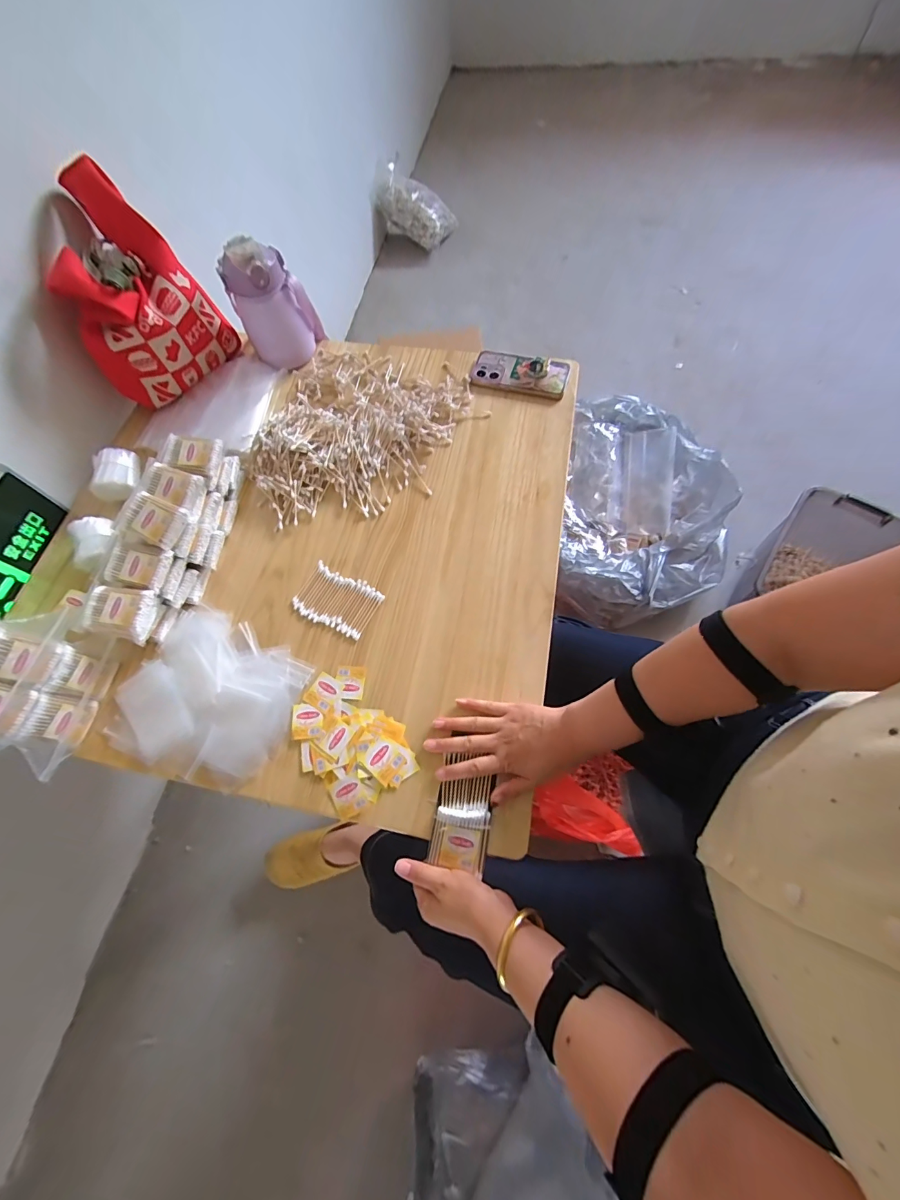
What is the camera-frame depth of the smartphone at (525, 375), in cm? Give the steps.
Opposite edges: (471, 367), (567, 381)
Real span parallel to the image plane ≈ 16.6 cm
Span in pixels = √((567 − 471)² + (381 − 367)²) = 97 px
Focal length ≈ 420 px
Depth = focal length × real span / span in pixels = 420 × 16.6 / 97 = 71.9 cm
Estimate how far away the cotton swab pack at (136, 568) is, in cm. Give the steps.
Opposite edges: (106, 562), (167, 575)
Real span parallel to the image plane ≈ 8.2 cm
Span in pixels = √((167 − 106)² + (575 − 562)²) = 62 px
Depth = focal length × real span / span in pixels = 420 × 8.2 / 62 = 55.5 cm
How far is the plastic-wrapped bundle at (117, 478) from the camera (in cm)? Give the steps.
Opposite edges: (114, 447), (114, 502)
Real span parallel to the image plane ≈ 8.6 cm
Span in pixels = 502 − 447 = 55 px
Depth = focal length × real span / span in pixels = 420 × 8.6 / 55 = 65.7 cm
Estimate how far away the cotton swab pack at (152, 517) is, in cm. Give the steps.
Opposite edges: (122, 507), (181, 536)
Real span parallel to the image plane ≈ 8.6 cm
Span in pixels = √((181 − 122)² + (536 − 507)²) = 66 px
Depth = focal length × real span / span in pixels = 420 × 8.6 / 66 = 54.7 cm
